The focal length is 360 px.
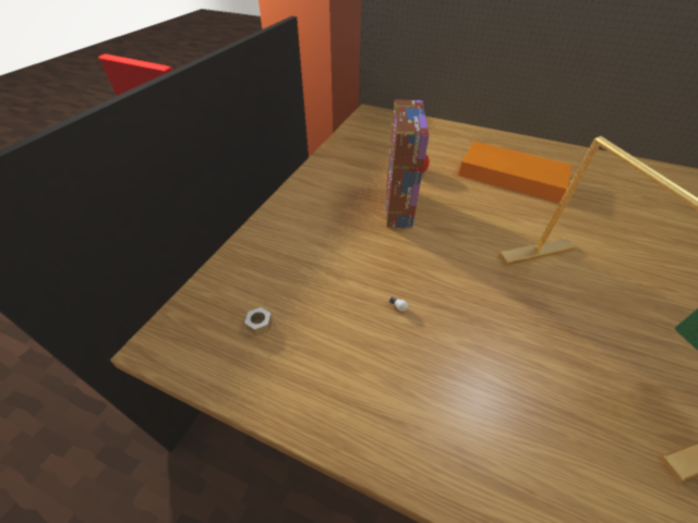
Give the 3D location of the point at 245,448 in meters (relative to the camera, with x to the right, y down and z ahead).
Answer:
(-0.355, 0.644, 1.233)

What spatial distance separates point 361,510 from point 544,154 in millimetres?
1197

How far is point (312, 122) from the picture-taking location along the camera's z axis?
6.562 feet

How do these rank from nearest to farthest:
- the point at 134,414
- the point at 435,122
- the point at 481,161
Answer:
1. the point at 481,161
2. the point at 134,414
3. the point at 435,122

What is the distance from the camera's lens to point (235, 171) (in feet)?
3.552

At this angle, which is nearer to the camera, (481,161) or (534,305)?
(534,305)

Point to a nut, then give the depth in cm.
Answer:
[256, 316], 61.3 cm

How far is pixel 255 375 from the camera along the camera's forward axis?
549mm

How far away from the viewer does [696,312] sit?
1.532 feet

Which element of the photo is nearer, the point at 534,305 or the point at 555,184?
the point at 534,305

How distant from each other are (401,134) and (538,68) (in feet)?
1.967

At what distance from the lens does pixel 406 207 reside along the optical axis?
0.743 meters

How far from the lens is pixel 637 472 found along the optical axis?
0.463m

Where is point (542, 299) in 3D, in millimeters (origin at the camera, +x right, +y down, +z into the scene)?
(354, 69, 654)

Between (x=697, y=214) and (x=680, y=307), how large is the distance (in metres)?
0.339

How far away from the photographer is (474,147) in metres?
0.944

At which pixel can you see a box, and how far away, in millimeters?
(516, 171), 867 millimeters

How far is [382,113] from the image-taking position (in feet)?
3.844

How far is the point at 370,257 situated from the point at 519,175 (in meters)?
0.434
